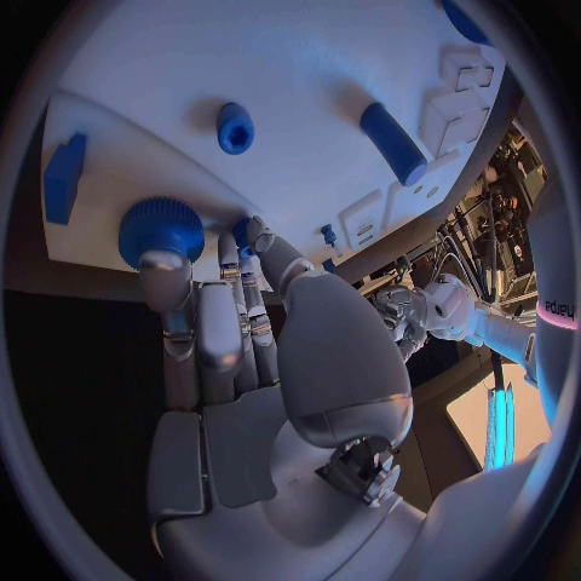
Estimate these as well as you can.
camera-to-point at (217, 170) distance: 7.0 cm
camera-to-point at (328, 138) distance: 7.5 cm
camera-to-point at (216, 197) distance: 9.4 cm
